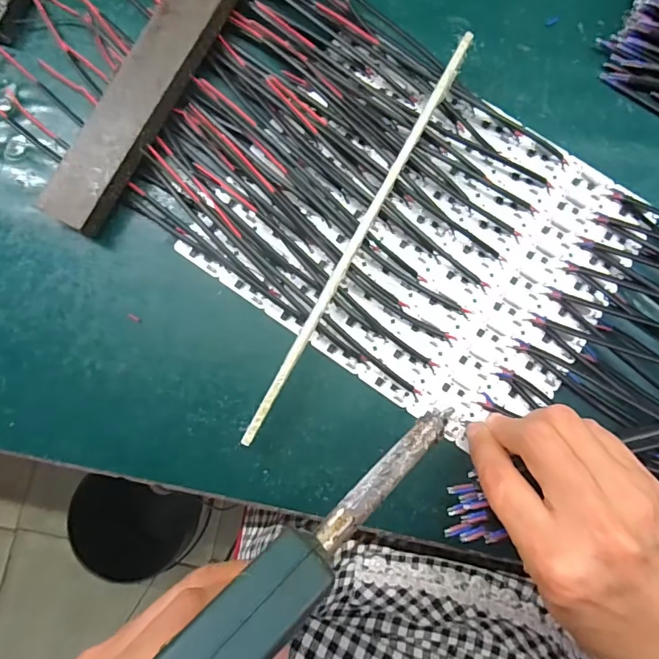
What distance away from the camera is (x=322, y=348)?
0.28 meters

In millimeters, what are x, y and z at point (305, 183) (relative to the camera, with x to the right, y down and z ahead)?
(-13, -93, 286)

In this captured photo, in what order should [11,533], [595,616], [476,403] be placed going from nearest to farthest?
[595,616] → [476,403] → [11,533]

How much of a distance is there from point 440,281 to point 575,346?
0.09 metres

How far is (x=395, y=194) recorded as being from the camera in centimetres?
28.9

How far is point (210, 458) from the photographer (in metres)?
0.29

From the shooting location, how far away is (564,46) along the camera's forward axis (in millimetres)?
293

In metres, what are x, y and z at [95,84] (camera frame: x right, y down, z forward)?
(-0.153, -0.164, 0.306)

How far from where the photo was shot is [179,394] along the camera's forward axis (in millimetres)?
290

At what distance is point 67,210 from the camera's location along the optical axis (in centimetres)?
28.0

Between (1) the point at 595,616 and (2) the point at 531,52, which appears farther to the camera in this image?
(2) the point at 531,52

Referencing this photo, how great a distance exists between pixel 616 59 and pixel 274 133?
23.6 cm

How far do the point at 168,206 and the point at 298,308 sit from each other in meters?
0.11

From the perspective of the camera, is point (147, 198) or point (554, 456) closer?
point (554, 456)

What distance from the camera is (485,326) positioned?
0.28 metres

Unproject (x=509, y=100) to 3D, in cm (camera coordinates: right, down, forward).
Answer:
(12.4, -15.7, 29.3)

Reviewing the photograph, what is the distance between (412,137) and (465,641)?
0.993 ft

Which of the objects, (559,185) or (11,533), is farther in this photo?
(11,533)

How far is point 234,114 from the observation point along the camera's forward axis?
0.29 metres

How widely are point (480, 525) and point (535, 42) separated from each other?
0.31 metres

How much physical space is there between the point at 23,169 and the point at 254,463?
239mm

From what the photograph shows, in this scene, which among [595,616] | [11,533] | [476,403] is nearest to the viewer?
[595,616]

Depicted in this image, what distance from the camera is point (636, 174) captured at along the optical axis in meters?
0.28
